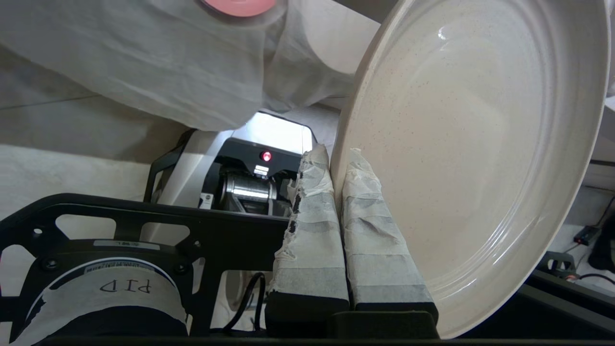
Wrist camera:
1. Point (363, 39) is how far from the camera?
Approx. 70.8 cm.
